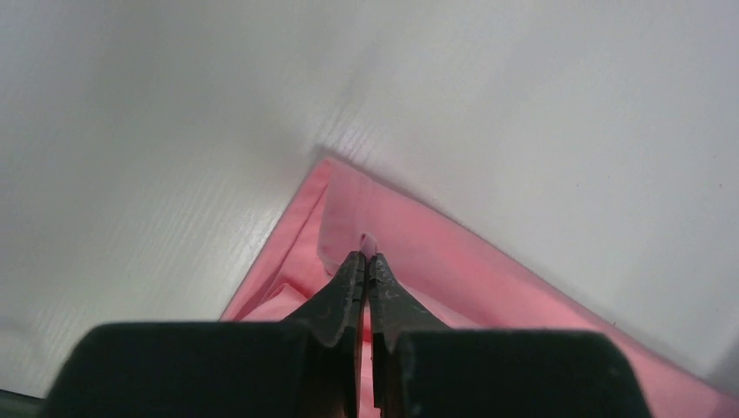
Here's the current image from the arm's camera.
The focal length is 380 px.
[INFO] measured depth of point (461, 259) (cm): 24.7
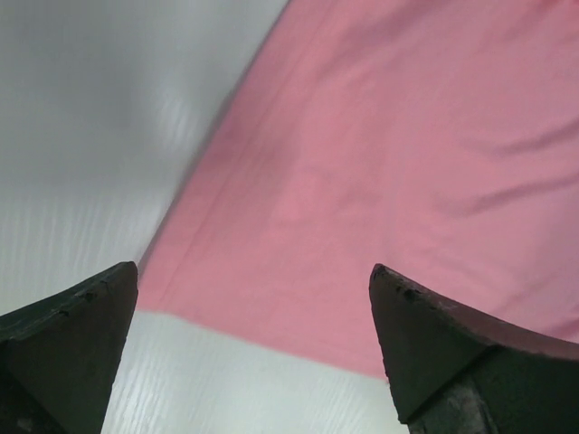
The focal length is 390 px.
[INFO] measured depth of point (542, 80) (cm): 25.3
